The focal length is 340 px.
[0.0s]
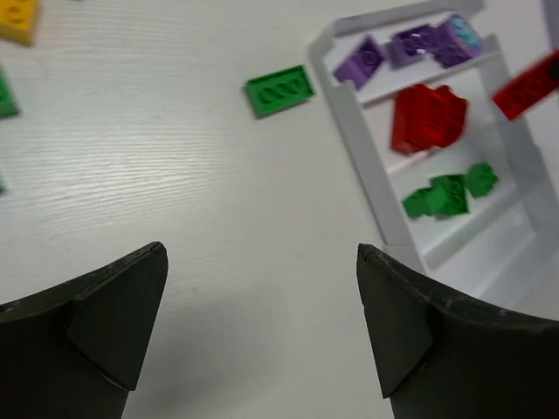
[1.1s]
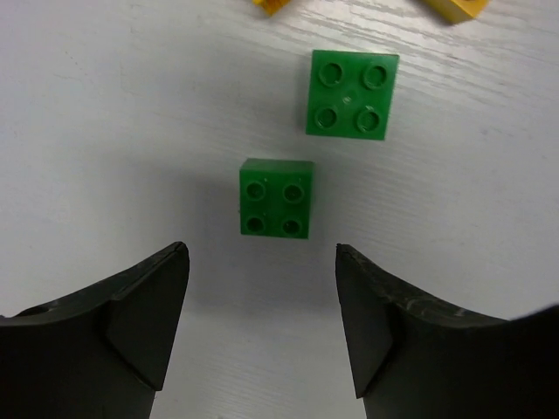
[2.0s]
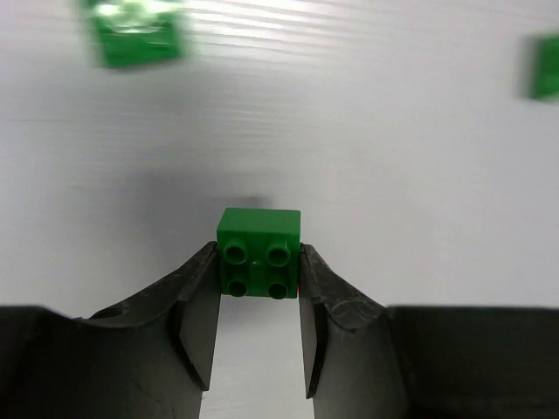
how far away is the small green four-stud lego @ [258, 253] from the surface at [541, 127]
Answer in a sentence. I'd say 17.8 centimeters.
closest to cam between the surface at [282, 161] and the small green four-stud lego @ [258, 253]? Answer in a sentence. Pretty sure it's the small green four-stud lego @ [258, 253].
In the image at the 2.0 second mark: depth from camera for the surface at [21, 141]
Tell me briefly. About 13.5 centimeters.
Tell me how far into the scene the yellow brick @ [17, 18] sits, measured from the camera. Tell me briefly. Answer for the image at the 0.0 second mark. 22.0 centimeters.
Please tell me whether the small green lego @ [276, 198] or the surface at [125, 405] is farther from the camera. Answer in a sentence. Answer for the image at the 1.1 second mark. The small green lego @ [276, 198] is the more distant one.
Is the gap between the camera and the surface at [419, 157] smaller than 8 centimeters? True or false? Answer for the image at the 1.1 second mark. False
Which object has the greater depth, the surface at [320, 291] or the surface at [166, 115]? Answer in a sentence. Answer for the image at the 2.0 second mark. The surface at [166, 115] is the more distant one.
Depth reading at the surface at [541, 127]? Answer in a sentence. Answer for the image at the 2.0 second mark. It's roughly 19.0 centimeters from the lens.
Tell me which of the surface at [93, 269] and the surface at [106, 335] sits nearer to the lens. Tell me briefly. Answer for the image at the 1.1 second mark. Should be the surface at [106, 335].
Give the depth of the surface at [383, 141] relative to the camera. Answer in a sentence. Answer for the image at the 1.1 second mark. It's 15.3 centimeters away.
